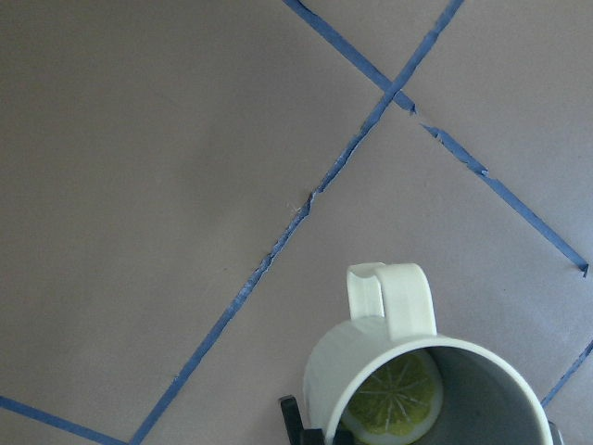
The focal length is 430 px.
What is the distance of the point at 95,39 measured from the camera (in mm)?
300

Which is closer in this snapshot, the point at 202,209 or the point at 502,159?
the point at 202,209

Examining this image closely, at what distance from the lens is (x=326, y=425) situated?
6.09 inches

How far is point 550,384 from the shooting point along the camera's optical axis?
0.50 metres

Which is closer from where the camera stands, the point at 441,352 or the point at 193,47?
the point at 441,352

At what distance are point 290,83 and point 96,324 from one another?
25.1 cm

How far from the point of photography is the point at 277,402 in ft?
1.37

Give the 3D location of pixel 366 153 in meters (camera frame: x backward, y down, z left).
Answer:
(-0.369, -0.061, -0.060)

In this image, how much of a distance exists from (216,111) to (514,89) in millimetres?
265

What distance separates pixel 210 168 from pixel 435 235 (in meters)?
0.22

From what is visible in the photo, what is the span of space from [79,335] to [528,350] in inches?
17.98

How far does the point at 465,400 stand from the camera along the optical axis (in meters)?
0.20

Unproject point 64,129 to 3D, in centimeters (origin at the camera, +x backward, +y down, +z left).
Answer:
(-31.1, -6.9, 16.8)

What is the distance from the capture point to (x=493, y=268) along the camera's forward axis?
435mm

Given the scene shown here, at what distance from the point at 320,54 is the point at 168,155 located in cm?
14.2

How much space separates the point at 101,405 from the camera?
14.80 inches

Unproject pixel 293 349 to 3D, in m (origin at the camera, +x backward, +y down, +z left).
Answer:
(-0.406, 0.118, 0.004)

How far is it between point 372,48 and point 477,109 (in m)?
0.11

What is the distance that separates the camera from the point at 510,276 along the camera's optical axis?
443mm

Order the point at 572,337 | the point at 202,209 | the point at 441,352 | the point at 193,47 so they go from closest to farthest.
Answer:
the point at 441,352 → the point at 193,47 → the point at 202,209 → the point at 572,337

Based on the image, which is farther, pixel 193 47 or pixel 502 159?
pixel 502 159

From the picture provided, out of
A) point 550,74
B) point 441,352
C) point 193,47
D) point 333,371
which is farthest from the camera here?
point 550,74

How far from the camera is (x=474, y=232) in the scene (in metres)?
0.42
